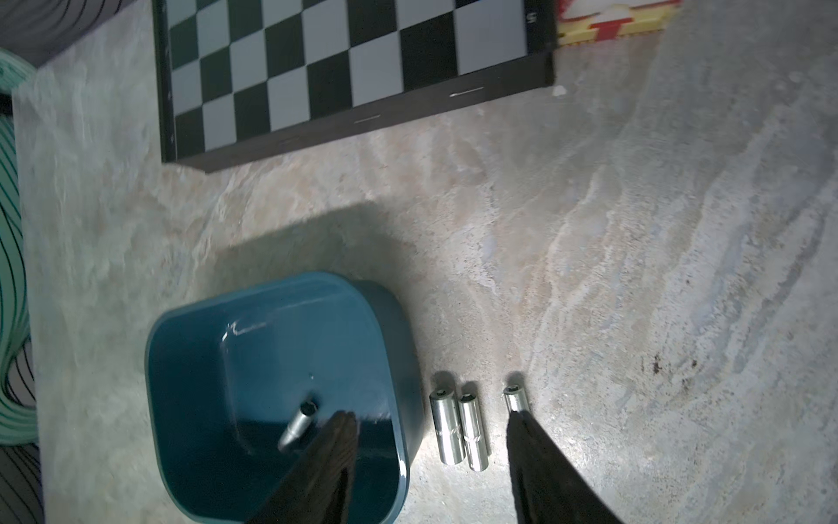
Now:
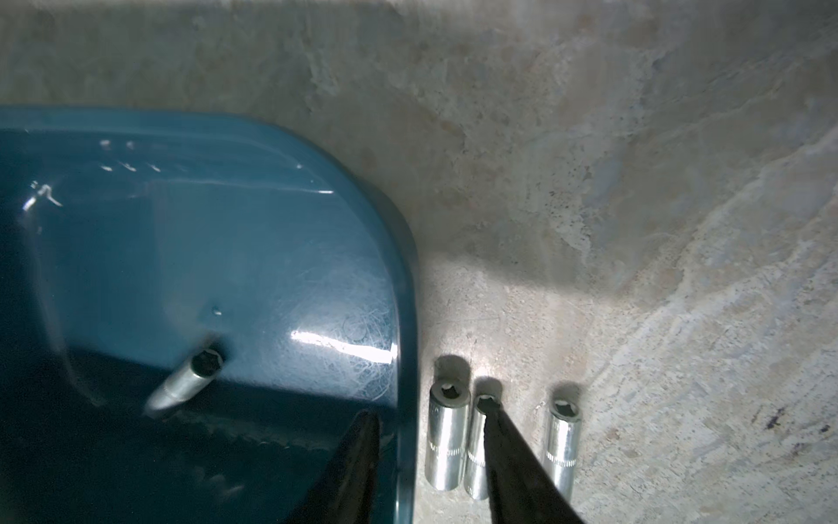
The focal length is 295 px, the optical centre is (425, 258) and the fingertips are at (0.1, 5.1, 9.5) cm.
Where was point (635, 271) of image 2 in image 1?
[524, 290]
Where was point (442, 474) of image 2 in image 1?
[449, 452]
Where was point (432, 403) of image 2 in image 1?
[431, 402]
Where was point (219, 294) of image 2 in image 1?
[310, 365]
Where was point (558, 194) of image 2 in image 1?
[468, 261]
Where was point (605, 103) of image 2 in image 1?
[475, 211]
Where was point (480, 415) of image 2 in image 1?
[463, 405]
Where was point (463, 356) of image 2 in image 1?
[448, 370]
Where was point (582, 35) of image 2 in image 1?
[454, 187]
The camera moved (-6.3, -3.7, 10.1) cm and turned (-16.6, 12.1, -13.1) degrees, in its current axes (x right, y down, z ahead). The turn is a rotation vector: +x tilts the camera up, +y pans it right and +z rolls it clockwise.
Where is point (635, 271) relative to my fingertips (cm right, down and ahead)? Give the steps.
In image 1: (524, 290)
Lens distortion: small
Without the rotation = (524, 290) rotated by (16.6, -12.1, 13.1) degrees = (459, 219)
Shift in x = 459 - 635 = -176 px
Pixels from centre = 459 - 425 = 34 px
Depth = (focal length * move right - pixels from centre * move ahead) / shift = (295 * (-6.3) - 34 * 10.1) / (-176) = (-1858.5 - 343.4) / (-176) = -2201.9 / (-176) = 12.5 cm
Right of the camera = (x - centre x) * depth / focal length = (635 - 425) * 12.5 / 295 = 8.9 cm
Down from the camera = (y - centre y) * depth / focal length = (271 - 258) * 12.5 / 295 = 0.6 cm
Offset = (right, down, depth) - fingertips = (8.9, 0.6, 12.5) - (0.1, 5.1, 9.5) = (8.8, -4.5, 3.0) cm
Between the fingers? no
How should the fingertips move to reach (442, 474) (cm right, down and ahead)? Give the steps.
In image 1: (449, 452)
Lens distortion: small
Without the rotation = (449, 452) rotated by (16.6, -12.1, 13.1) degrees = (357, 343)
Shift in y = 343 - 474 = -131 px
Pixels from centre = 343 - 258 = 85 px
Depth = (focal length * move down - pixels from centre * move ahead) / shift = (295 * (-3.7) - 85 * 10.1) / (-131) = (-1091.5 - 858.5) / (-131) = -1950 / (-131) = 14.9 cm
Right of the camera ~ 0.9 cm
Down from the camera ~ 10.2 cm
Offset = (right, down, depth) - fingertips = (0.9, 10.2, 14.9) - (0.1, 5.1, 9.5) = (0.8, 5.1, 5.4) cm
Between the fingers? no
